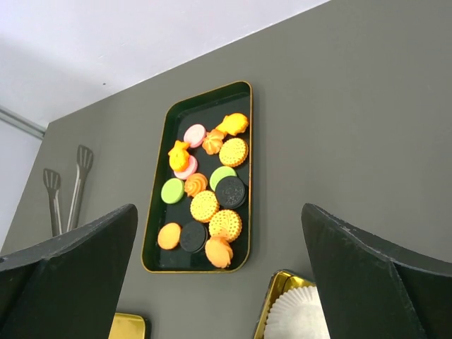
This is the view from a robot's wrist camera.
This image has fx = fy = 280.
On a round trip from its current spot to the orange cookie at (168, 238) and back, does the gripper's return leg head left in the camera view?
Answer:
no
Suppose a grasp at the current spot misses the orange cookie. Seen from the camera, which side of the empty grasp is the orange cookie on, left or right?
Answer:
left
